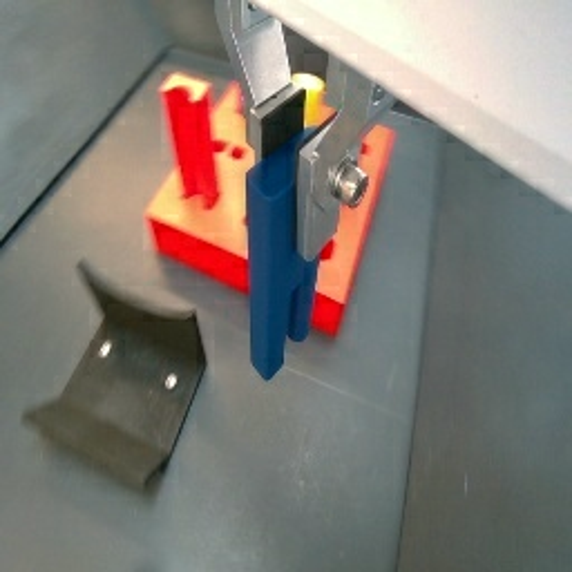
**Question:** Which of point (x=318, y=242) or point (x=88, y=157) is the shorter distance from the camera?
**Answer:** Point (x=318, y=242), by the look of it.

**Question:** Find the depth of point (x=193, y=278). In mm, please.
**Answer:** I'd estimate 407 millimetres.

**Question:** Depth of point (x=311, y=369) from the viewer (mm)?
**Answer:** 360 millimetres from the camera.

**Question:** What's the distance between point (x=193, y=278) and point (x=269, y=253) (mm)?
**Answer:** Best guess: 280 millimetres.

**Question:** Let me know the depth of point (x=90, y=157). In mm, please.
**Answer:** 497 millimetres from the camera.

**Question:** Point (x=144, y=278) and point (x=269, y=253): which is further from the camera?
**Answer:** That would be point (x=144, y=278).

